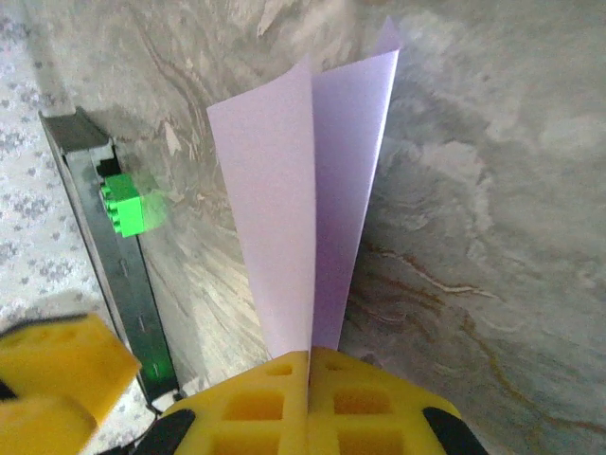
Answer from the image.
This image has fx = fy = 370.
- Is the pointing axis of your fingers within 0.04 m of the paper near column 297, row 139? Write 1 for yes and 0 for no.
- 0
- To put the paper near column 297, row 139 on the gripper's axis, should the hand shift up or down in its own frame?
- Up.
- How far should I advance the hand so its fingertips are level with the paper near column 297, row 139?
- Approx. 3.2 cm.
